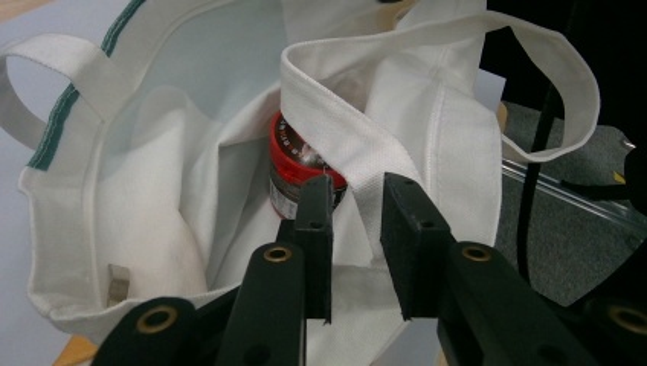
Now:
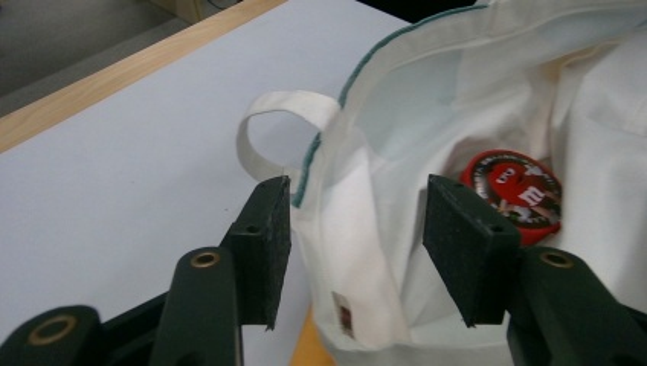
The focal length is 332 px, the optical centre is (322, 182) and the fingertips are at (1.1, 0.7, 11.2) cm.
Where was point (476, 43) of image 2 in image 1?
out of view
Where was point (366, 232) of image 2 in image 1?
[167, 198]
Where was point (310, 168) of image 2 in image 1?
[66, 125]
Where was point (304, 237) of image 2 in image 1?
[55, 205]
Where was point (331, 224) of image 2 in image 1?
[122, 193]
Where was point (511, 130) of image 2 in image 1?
[342, 80]
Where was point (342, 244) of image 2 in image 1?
[136, 214]
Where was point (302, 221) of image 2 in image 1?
[57, 187]
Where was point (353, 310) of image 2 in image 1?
[135, 280]
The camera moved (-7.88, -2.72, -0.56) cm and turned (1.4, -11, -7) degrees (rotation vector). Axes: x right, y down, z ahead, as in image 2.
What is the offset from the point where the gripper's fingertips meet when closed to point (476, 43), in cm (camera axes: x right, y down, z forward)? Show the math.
Same point in image 1: out of view, so can't triangulate
Depth by eye ≈ 24.9 cm
Right of the camera ≈ 11.7 cm
Down from the camera ≈ -10.6 cm
Offset = (right, down, depth) - fingertips = (11.7, -10.6, 24.9) - (1.1, 0.7, 11.2) = (10.6, -11.3, 13.7) cm
If I closed now, would that point be between the fingertips? no
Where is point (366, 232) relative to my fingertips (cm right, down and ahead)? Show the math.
Same point in image 1: (167, 198)
Lens distortion: small
Without the rotation = (167, 198) rotated by (-1.4, 11, 7) degrees = (238, 191)
Disparity in x = 238 - 366 = -128 px
Pixels from centre = 238 - 322 = -84 px
Depth = (focal length * move right - pixels from centre * move ahead) / disparity = (332 * (-7.88) - (-84) * (-0.56)) / (-128) = (-2616.16 - 47.04) / (-128) = -2663.2 / (-128) = 20.8 cm
Right of the camera = (x - centre x) * depth / focal length = (366 - 322) * 20.8 / 332 = 2.8 cm
Down from the camera = (y - centre y) * depth / focal length = (232 - 182) * 20.8 / 332 = 3.1 cm
Offset = (right, down, depth) - fingertips = (2.8, 3.1, 20.8) - (1.1, 0.7, 11.2) = (1.7, 2.4, 9.6) cm
If I closed now, would that point be between the fingertips? no
